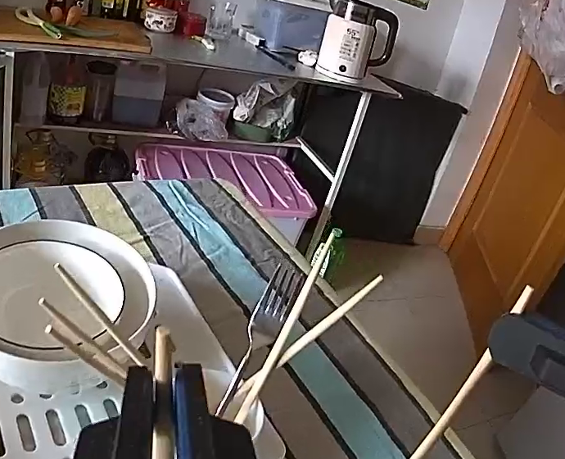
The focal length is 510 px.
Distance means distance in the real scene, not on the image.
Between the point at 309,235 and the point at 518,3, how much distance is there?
1195mm

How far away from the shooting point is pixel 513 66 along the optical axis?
1.928m

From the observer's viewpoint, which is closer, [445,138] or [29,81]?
[29,81]

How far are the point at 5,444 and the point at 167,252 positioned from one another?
28.6cm

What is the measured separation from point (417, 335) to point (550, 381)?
5.467ft

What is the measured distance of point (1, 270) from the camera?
1.107ft

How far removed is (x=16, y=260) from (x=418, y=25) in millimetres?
1971

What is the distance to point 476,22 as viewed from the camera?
74.71 inches

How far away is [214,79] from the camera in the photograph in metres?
1.692

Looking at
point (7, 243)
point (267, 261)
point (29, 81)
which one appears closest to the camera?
point (7, 243)

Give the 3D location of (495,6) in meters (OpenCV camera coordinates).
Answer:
(0.921, -0.888, 1.796)

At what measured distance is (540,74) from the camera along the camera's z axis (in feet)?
5.738

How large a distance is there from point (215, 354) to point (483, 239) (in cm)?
183.9

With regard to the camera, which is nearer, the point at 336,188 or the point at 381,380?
the point at 381,380

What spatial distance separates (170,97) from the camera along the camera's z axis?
1628 mm

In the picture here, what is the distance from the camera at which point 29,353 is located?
0.278 meters

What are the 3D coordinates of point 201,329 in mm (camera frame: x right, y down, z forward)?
(-70, 88, 434)

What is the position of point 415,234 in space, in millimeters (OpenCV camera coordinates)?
(623, 21, 2288)

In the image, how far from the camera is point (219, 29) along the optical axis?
1.482 m

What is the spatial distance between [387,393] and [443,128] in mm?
1735

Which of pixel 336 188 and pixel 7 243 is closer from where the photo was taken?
pixel 7 243

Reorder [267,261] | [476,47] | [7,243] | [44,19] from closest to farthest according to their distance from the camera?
1. [7,243]
2. [267,261]
3. [44,19]
4. [476,47]

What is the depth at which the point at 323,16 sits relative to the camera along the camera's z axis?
148.4cm
